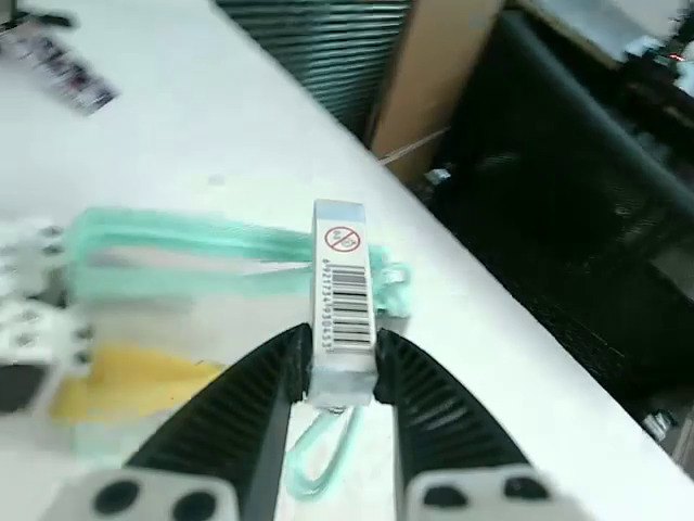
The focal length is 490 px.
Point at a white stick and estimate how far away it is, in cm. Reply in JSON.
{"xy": [344, 289], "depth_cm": 14.9}
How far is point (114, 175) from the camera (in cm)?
45.2
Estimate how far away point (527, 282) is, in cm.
75.9
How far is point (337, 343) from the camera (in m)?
0.134
